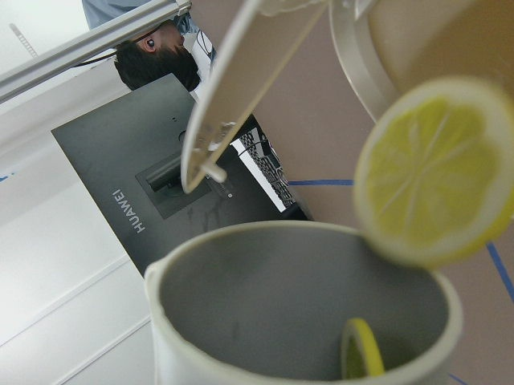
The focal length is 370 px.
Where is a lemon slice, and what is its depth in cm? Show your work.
Location: (438, 172)
Edges: (433, 80), (433, 268)
Size in the image = 268 − 80 = 188 px
True size ≈ 6.8 cm
Depth = focal length × true size ÷ size in the image = 370 × 6.8 ÷ 188 = 13.4 cm
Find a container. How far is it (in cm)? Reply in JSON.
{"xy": [265, 297], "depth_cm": 14.6}
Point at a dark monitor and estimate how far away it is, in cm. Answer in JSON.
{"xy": [144, 192], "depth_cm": 80.4}
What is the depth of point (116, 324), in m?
2.46
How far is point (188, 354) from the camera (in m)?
0.09
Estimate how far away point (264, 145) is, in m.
0.89
